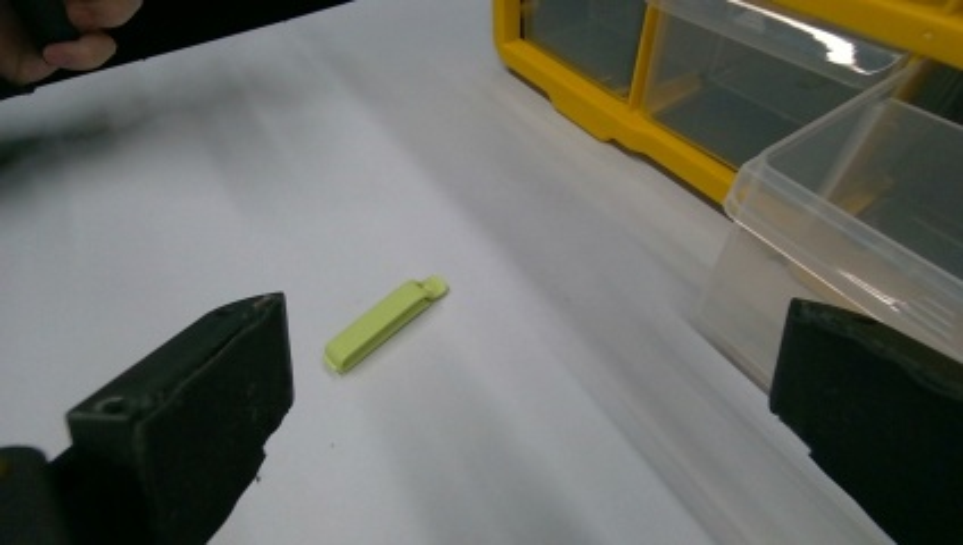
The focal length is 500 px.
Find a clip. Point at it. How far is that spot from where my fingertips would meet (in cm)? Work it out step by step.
Where the fingertips would meet: at (519, 301), depth ≈ 11.2 cm
Clip: at (384, 325), depth ≈ 22.8 cm
Ahead = object depth − fingertip depth = 22.8 − 11.2 = 11.6 cm
Right of the fingertips ≈ -5.3 cm
Down from the fingertips ≈ 1.8 cm
Distance = √(ahead² + right² + down²) = √(11.6² + (-5.3)² + 1.8²) = 12.9 cm
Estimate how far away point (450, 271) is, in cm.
26.0
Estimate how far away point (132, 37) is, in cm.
44.7
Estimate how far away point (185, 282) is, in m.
0.266
